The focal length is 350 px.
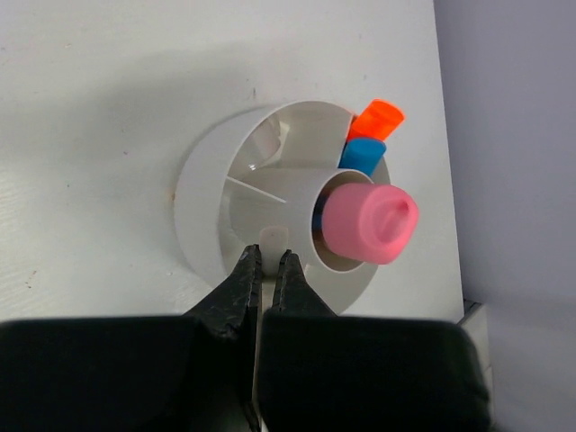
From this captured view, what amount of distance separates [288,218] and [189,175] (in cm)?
7.2

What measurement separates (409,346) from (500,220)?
0.57m

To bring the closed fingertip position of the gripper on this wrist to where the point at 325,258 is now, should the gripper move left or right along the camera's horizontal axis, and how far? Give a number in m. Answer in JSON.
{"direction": "right", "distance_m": 0.028}

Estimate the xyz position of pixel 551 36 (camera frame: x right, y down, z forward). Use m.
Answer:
(0.295, -0.205, 0.393)

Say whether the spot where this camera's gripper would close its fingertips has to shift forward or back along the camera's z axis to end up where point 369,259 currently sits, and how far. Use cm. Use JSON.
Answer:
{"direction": "forward", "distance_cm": 3.2}

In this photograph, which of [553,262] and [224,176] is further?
[553,262]

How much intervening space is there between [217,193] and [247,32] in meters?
0.17

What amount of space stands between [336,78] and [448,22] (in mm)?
238

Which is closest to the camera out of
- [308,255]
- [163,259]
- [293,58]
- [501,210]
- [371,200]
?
[371,200]

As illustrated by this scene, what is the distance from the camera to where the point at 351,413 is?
2.9 centimetres

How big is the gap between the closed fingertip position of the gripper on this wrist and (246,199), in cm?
8.3

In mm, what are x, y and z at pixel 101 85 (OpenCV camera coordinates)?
(-121, -87, 227)

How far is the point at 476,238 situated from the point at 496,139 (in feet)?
0.52

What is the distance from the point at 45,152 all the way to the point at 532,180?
533mm

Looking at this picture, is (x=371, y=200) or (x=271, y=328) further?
(x=371, y=200)

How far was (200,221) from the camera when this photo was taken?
0.649 ft

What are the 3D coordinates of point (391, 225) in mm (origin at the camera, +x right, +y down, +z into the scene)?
(50, 3, 172)

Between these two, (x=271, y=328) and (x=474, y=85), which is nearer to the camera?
(x=271, y=328)

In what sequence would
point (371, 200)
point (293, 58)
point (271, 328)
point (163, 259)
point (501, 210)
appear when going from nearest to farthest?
point (271, 328), point (371, 200), point (163, 259), point (293, 58), point (501, 210)

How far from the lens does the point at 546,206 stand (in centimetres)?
46.2

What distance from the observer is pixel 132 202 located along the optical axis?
246mm

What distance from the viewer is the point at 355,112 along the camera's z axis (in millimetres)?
369

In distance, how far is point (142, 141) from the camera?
0.25 metres

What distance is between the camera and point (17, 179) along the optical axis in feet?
0.68

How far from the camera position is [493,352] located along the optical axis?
0.62 m

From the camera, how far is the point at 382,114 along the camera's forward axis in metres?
0.22

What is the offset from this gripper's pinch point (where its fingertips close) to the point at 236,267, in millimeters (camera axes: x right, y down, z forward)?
(-12, 0, -28)
